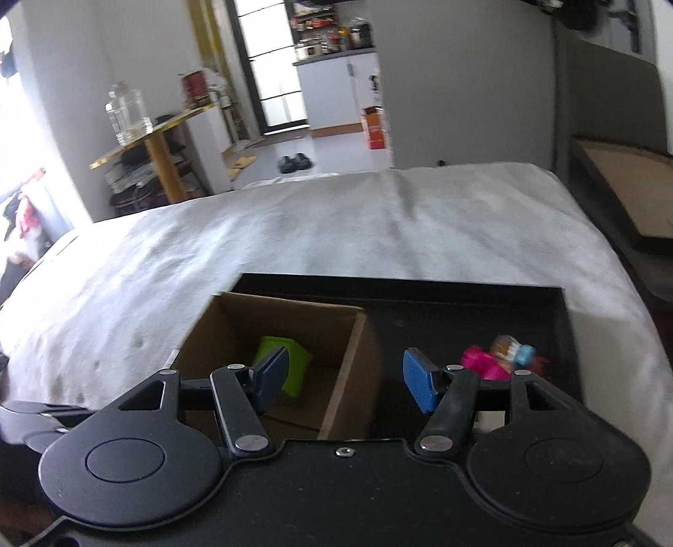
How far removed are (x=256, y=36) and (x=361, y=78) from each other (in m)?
1.270

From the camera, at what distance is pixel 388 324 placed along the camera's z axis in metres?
0.334

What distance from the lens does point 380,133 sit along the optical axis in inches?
77.30

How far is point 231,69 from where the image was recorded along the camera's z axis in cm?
253.5

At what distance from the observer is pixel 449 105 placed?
126.4 cm

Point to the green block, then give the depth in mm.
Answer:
[297,373], 264 mm

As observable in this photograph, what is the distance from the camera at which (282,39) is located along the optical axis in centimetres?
234.0

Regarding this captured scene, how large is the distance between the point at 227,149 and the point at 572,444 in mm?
3216

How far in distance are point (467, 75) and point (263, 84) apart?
90.93 inches

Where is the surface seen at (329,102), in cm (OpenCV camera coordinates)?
(-13.5, -146.7, 236.3)

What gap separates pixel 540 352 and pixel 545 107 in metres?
1.484

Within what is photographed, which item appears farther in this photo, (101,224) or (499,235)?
(101,224)

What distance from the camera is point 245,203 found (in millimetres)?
692

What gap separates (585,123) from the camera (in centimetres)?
50.5

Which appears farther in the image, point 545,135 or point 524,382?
point 545,135

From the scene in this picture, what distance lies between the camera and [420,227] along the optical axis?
18.92 inches

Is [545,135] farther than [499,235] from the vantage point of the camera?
Yes

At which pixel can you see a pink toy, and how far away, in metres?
[484,362], 0.246 metres

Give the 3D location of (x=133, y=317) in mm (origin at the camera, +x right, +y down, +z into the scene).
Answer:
(-348, 68, 428)
